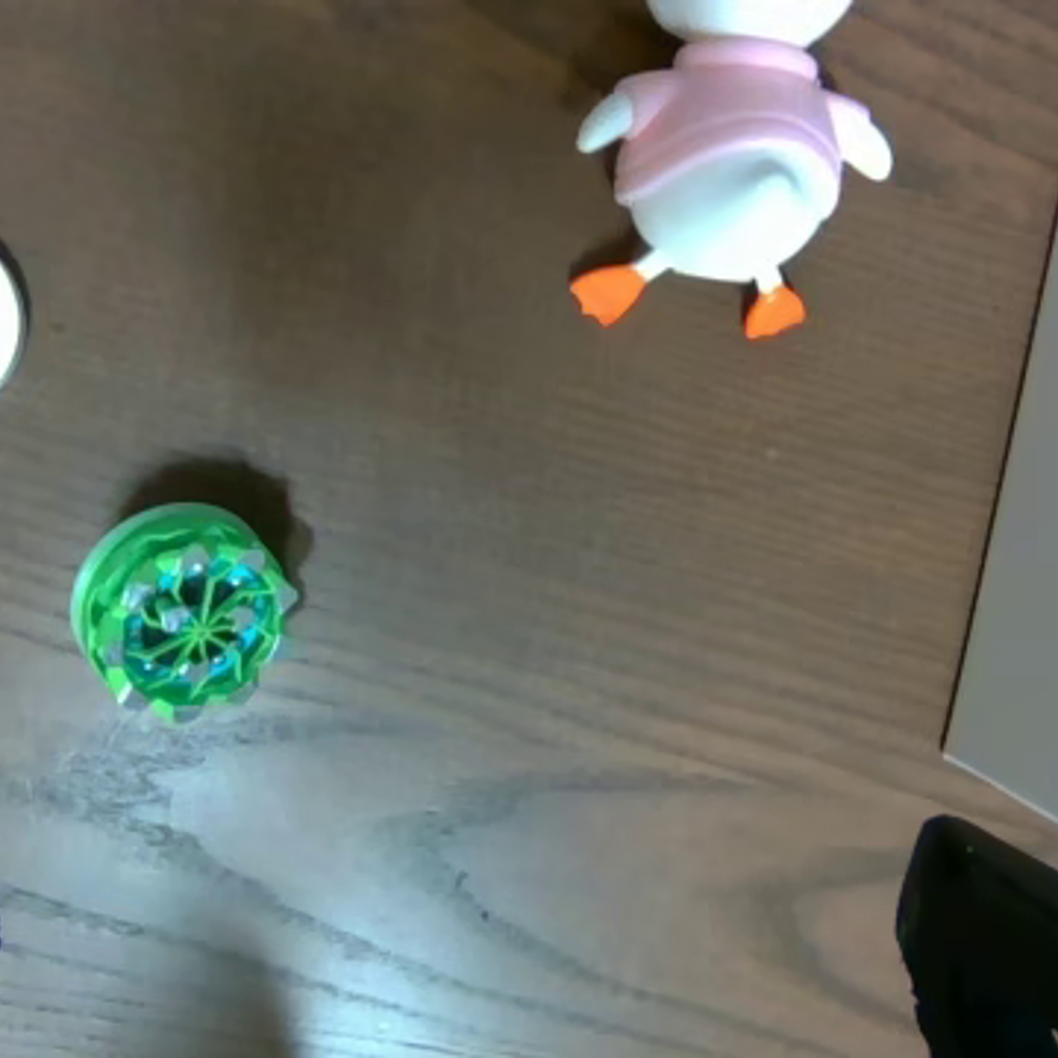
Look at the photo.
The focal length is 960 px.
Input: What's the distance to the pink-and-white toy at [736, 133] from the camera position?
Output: 21.8cm.
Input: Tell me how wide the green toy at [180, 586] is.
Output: 4.8cm.
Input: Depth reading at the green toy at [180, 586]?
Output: 22.8cm.
